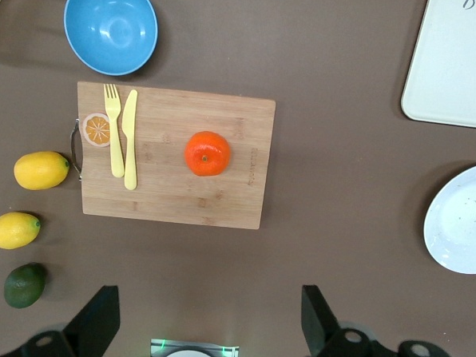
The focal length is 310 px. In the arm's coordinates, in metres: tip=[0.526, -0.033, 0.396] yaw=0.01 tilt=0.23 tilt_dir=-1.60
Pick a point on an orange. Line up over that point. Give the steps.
Orange: at (208, 151)
Going straight down, the gripper lands at: (226, 143)
Error right in the image ≈ -0.027 m
Error up in the image ≈ -0.006 m
Image right, in the arm's axes = (cos(yaw), sin(yaw)) = (cos(0.01), sin(0.01)) = (1.000, 0.010)
Image up, in the arm's axes = (-sin(yaw), cos(yaw)) = (-0.010, 1.000)
Move = error right · image right + error up · image up = -0.027 · (1.000, 0.010) + (-0.006) · (-0.010, 1.000) = (-0.027, -0.006) m
Target = tip + move = (0.526, -0.033) + (-0.027, -0.006) = (0.499, -0.039) m
Distance to move = √((-0.027)² + (-0.006)²) = 0.028 m
Lined up before moving (within 0.02 m)? 0.028 ≥ 0.02, so no
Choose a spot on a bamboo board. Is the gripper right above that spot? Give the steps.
Bamboo board: at (170, 195)
Going straight down, the gripper lands at: (226, 143)
Error right in the image ≈ -0.104 m
Error up in the image ≈ -0.101 m
Image right, in the arm's axes = (cos(yaw), sin(yaw)) = (cos(0.01), sin(0.01)) = (1.000, 0.010)
Image up, in the arm's axes = (-sin(yaw), cos(yaw)) = (-0.010, 1.000)
Move = error right · image right + error up · image up = -0.104 · (1.000, 0.010) + (-0.101) · (-0.010, 1.000) = (-0.103, -0.102) m
Target = tip + move = (0.526, -0.033) + (-0.103, -0.102) = (0.423, -0.135) m
Distance to move = √((-0.103)² + (-0.102)²) = 0.145 m
Lined up (within 0.02 m)? 0.145 ≥ 0.02, so no
